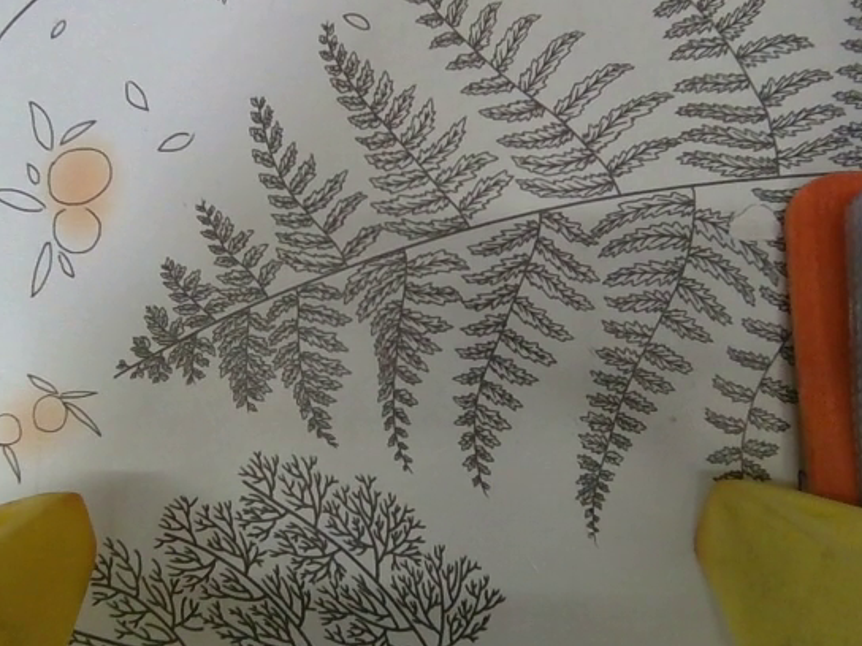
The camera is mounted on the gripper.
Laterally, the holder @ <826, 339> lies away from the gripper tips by 6.3 centimeters to the right.
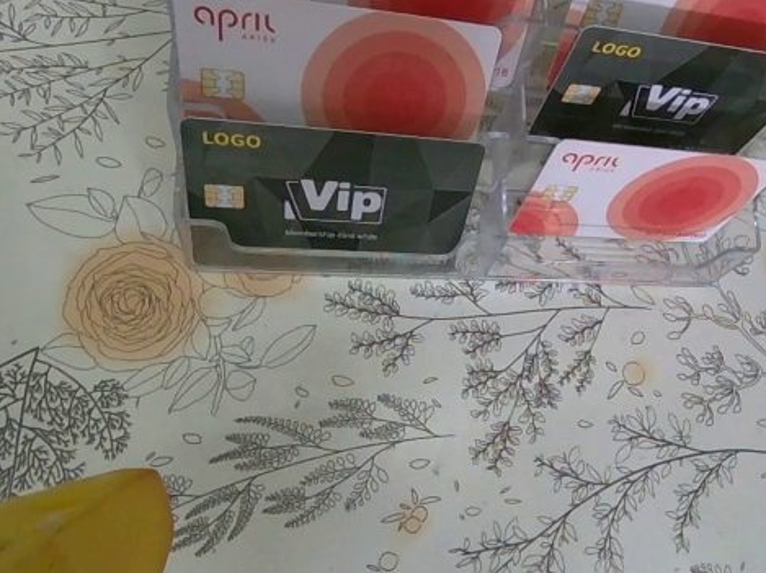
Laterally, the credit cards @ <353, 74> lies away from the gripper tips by 3.6 centimeters to the left.
